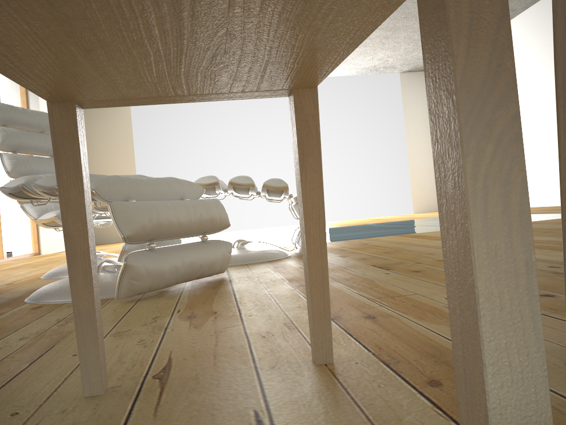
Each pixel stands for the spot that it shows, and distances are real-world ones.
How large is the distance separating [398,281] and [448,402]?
89cm

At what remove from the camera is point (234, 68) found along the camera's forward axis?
1.86ft

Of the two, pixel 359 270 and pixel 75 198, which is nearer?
pixel 75 198

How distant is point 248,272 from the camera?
2.02 metres

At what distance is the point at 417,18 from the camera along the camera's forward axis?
617 centimetres

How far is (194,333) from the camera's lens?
1015 millimetres

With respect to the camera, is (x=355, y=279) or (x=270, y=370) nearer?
(x=270, y=370)

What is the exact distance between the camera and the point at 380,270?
1.70m

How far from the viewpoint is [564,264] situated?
2.30ft

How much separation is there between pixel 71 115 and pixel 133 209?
2.92 feet

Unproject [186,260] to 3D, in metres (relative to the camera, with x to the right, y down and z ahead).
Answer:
(-0.32, 0.16, 1.68)

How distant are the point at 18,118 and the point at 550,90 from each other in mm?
5667

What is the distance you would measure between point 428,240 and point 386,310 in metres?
1.77

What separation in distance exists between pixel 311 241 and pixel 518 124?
0.43 m

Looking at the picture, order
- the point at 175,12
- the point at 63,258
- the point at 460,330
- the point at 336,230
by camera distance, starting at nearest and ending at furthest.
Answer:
the point at 460,330, the point at 175,12, the point at 63,258, the point at 336,230

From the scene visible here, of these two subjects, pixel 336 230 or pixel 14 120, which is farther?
pixel 336 230

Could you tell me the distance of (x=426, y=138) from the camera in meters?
8.77

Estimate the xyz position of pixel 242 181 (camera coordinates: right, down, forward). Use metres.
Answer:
(-0.19, -0.14, 2.37)

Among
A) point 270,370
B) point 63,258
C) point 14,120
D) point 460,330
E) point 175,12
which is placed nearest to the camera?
point 460,330

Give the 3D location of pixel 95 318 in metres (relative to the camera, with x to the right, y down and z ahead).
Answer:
(-0.25, 0.14, 0.68)

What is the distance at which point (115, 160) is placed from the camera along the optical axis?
8059 mm

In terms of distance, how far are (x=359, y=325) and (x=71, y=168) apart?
58 centimetres

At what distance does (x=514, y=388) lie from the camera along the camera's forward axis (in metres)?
0.30
